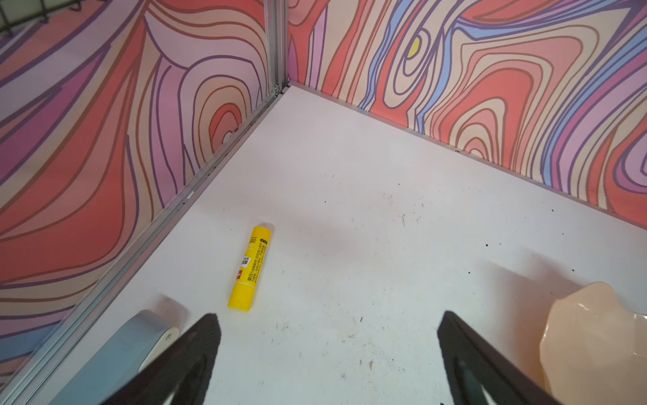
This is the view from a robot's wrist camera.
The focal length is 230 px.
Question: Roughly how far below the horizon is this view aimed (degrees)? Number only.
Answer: 57

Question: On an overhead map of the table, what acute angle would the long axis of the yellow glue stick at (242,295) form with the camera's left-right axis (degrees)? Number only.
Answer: 80

